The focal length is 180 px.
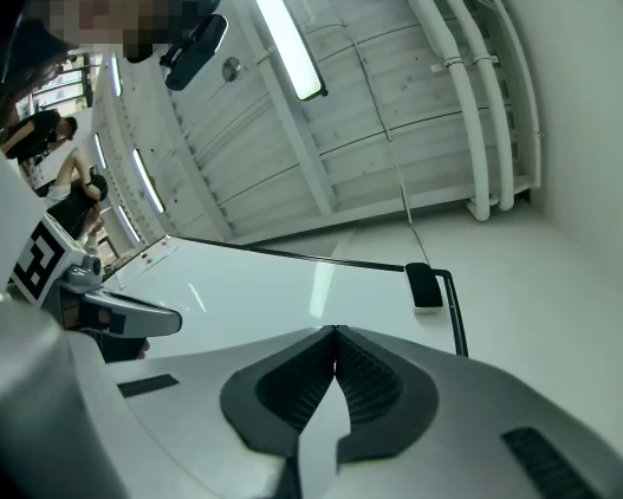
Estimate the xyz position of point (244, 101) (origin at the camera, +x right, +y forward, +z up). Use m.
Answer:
(-0.715, 1.396, 1.436)

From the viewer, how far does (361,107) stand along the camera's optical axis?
3.533 feet

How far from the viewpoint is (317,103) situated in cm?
118.4

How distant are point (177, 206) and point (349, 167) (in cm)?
322.0

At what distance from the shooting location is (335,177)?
1515mm

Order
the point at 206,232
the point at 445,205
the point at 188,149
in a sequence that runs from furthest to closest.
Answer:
the point at 206,232 > the point at 188,149 > the point at 445,205

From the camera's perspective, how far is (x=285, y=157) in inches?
62.74

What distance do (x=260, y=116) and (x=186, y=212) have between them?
2370 millimetres

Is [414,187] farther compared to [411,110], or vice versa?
[414,187]

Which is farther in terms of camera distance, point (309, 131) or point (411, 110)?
point (309, 131)

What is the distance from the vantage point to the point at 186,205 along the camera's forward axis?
2775 millimetres

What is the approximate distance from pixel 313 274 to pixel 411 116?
4.481ft

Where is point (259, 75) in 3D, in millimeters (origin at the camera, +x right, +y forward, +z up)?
(-535, 1190, 1565)

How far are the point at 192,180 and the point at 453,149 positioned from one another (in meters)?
2.93

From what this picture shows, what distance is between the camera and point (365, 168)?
4.413 ft

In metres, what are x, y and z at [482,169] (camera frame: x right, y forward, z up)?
(0.955, 0.668, 0.440)

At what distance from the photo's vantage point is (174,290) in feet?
1.47

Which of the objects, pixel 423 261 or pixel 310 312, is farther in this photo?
pixel 423 261

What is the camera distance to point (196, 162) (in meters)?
2.14

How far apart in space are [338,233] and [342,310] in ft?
4.38

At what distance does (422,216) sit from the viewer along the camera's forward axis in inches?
49.02

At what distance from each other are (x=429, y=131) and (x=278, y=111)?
117.1cm

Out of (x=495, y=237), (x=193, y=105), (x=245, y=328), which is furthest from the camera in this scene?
(x=193, y=105)
